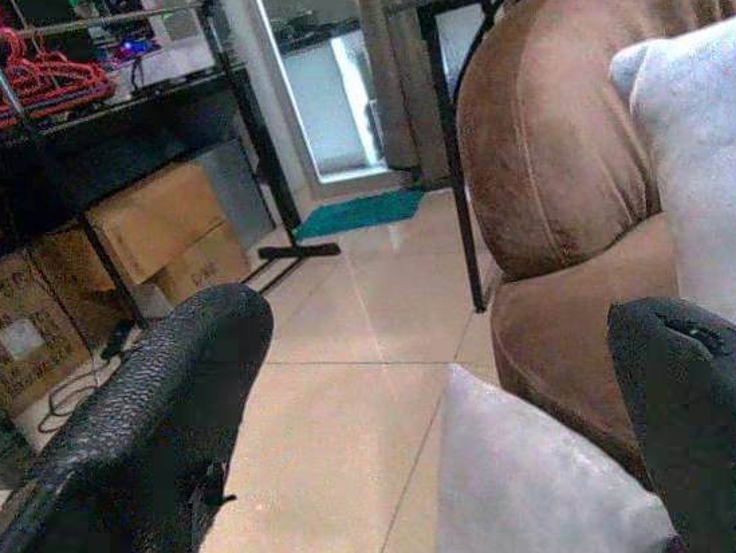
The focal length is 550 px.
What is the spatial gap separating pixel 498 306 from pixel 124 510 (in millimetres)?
643

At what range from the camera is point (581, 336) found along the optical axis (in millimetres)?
532

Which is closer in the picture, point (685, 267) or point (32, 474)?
point (32, 474)

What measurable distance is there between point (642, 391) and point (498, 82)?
1.987 feet

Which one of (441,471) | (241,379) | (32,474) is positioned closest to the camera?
(32,474)

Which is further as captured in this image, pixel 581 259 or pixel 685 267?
pixel 581 259

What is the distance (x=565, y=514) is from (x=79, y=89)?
1.36 m

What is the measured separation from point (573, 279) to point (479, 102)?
23.3 cm

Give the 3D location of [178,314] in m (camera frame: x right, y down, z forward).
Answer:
(-0.028, 0.006, 0.084)

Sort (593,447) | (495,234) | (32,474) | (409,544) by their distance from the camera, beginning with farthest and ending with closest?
(409,544), (495,234), (593,447), (32,474)

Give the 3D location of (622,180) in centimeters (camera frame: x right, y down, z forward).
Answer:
(32.5, -12.2, 68.0)

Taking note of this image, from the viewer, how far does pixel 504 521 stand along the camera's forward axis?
0.45 metres

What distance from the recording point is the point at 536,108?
2.010ft

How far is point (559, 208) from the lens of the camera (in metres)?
0.62

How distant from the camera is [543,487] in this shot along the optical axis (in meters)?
0.43

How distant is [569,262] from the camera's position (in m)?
0.65

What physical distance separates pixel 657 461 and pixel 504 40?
676 mm

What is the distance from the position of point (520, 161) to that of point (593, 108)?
13.5 centimetres

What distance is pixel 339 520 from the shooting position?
916mm

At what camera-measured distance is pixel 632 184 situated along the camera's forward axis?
0.69 m

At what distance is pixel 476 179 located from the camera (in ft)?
2.08

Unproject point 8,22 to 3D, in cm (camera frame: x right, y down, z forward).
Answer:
(-87.1, -61.8, 136.7)

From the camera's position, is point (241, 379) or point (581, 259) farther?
point (581, 259)
